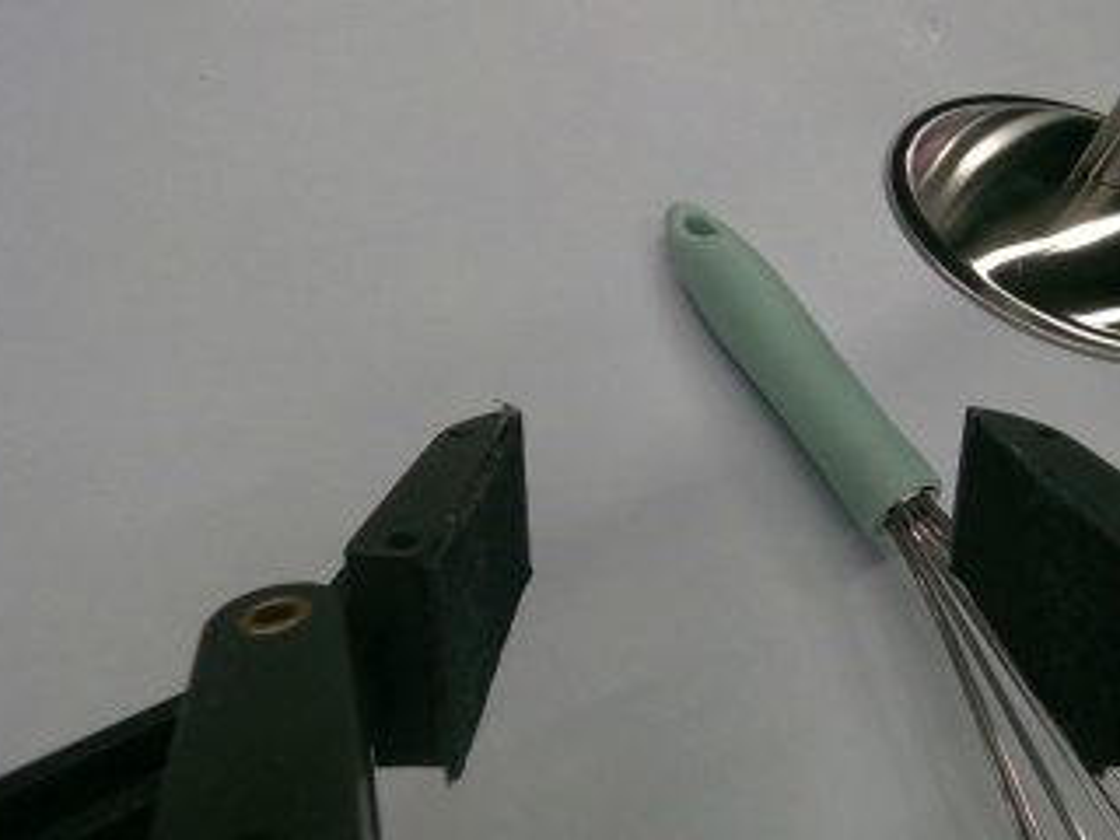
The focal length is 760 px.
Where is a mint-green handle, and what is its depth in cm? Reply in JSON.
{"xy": [876, 467], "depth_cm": 18.4}
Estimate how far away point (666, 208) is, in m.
0.266
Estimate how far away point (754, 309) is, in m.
0.215
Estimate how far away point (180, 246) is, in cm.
23.2
